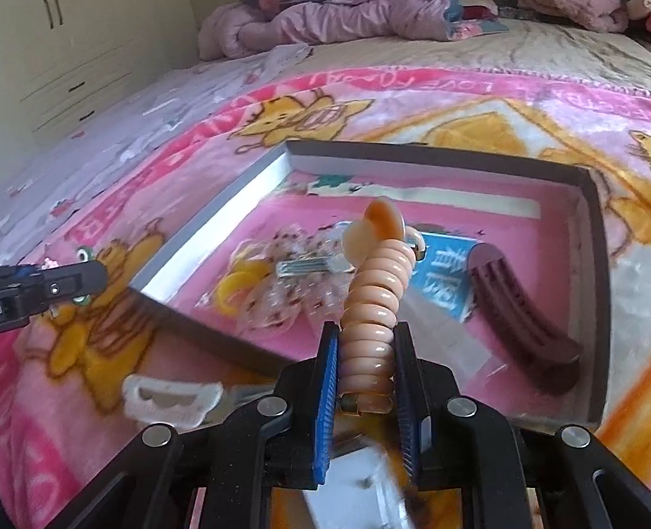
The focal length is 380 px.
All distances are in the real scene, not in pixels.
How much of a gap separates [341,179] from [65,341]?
30.6cm

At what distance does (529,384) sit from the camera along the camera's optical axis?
0.174 metres

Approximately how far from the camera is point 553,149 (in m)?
0.348

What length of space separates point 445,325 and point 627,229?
0.195 meters

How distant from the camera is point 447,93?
1.713 feet

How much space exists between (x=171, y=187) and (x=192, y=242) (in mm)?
184

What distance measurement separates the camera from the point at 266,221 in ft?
1.109

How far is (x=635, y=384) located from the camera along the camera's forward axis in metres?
0.147

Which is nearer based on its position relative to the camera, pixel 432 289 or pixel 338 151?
pixel 432 289

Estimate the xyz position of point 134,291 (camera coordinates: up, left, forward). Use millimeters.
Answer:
(-21, 138, 247)

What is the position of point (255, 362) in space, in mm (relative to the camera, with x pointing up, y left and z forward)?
(-55, 40, 206)

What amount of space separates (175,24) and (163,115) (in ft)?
6.970

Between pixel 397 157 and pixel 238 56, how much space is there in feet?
4.436

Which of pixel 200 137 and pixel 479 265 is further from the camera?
pixel 200 137

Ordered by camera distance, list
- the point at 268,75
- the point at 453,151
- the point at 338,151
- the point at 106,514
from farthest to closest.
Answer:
the point at 268,75 > the point at 338,151 > the point at 453,151 > the point at 106,514

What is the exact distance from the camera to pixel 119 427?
8.23 inches

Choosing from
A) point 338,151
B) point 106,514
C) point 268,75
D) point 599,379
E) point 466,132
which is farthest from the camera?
point 268,75

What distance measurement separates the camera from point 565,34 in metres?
0.929

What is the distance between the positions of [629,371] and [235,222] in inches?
12.99

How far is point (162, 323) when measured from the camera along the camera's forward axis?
0.262 meters

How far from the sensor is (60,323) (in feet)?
0.932

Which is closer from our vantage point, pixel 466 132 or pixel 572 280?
pixel 572 280

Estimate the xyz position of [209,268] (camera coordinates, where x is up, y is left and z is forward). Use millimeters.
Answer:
(-4, 97, 307)
